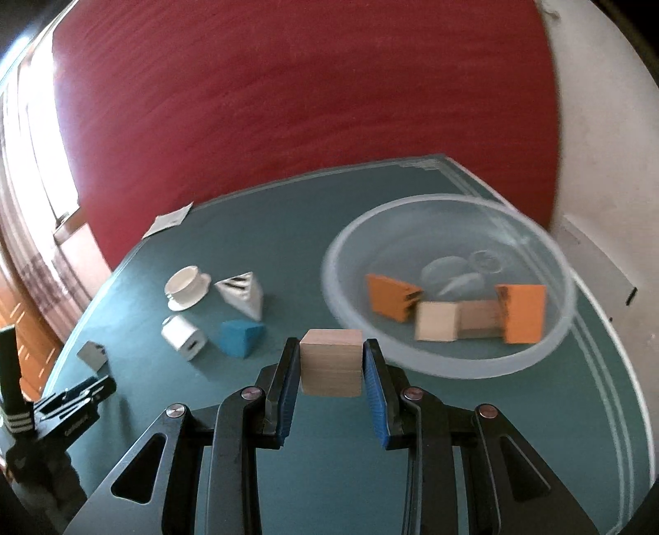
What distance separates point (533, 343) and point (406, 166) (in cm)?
43.3

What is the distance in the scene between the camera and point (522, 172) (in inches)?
21.62

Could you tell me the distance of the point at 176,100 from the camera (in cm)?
44.4

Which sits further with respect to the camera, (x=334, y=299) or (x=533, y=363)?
(x=334, y=299)

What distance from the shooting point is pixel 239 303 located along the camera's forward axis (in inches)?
8.90

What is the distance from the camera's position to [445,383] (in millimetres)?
147

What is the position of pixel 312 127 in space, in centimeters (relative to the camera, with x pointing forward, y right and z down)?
(52.3, -4.0, -35.5)

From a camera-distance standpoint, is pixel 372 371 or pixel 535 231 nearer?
pixel 372 371

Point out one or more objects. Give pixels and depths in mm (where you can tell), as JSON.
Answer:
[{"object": "wooden cube", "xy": [330, 362], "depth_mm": 114}, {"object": "clear bowl", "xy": [531, 351]}, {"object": "green table", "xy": [508, 405], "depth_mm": 119}]

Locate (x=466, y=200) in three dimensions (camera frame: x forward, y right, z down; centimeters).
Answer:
(25.3, 15.8, -8.9)

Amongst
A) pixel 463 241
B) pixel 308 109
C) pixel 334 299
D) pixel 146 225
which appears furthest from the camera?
pixel 146 225

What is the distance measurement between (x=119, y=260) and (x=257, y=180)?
0.66 meters

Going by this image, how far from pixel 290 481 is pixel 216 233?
1.299 ft

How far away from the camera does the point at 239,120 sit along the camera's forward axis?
0.50m

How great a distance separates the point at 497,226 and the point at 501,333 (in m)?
0.14

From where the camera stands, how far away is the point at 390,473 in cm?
11.1

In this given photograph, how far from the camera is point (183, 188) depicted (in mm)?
594

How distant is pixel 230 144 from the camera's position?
0.54 metres
